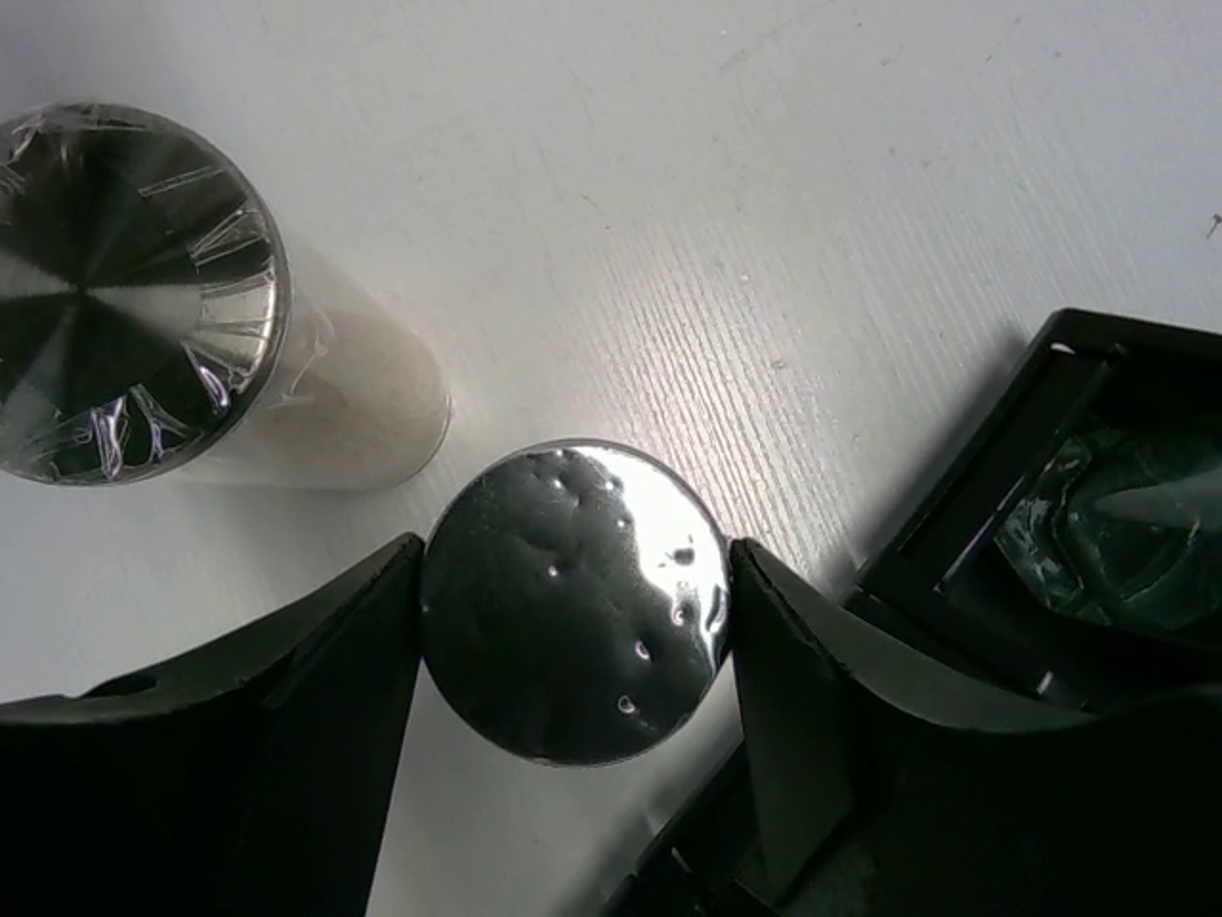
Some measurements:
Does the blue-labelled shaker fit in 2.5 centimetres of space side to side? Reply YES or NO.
NO
